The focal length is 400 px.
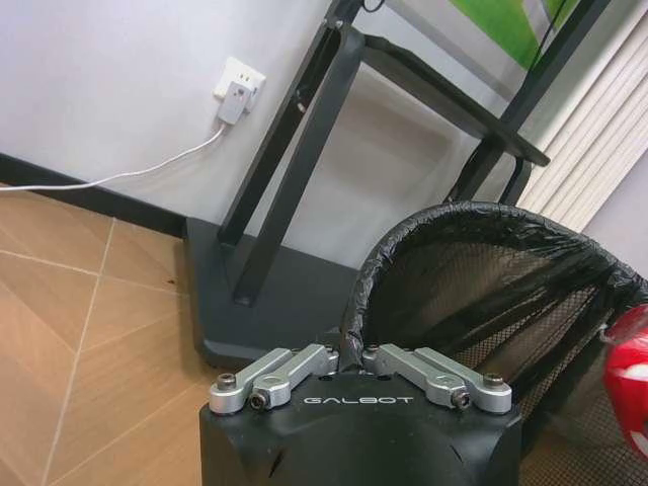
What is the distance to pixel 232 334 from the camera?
0.641 meters

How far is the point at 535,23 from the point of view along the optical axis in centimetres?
99.2

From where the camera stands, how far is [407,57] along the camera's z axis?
24.62 inches

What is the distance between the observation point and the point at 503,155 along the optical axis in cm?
111.6

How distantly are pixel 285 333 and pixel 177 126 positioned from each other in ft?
1.669

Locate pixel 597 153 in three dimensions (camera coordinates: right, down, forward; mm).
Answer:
(746, -265, 1084)

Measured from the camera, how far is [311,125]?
660 millimetres

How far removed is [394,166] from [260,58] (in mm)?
440

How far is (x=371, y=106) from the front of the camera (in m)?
0.973

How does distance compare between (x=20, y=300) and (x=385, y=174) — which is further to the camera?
(x=385, y=174)

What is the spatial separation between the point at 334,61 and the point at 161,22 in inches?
14.64

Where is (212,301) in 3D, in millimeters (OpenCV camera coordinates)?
(-196, 89, 689)

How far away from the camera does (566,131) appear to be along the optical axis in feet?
3.339

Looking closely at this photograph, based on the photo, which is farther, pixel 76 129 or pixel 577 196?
pixel 577 196

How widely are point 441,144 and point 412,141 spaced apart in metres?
0.093

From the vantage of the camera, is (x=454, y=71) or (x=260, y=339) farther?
(x=454, y=71)

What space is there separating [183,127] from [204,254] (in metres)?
0.293

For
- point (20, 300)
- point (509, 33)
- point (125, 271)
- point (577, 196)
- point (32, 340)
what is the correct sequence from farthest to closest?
point (577, 196) → point (509, 33) → point (125, 271) → point (20, 300) → point (32, 340)

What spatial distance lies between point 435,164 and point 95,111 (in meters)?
0.840

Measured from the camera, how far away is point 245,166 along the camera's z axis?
37.59 inches

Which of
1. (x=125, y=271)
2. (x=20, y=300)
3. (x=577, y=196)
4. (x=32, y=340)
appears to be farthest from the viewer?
(x=577, y=196)

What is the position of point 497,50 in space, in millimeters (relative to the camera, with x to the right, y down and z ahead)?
(434, -505, 998)

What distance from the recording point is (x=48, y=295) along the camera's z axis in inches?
24.82
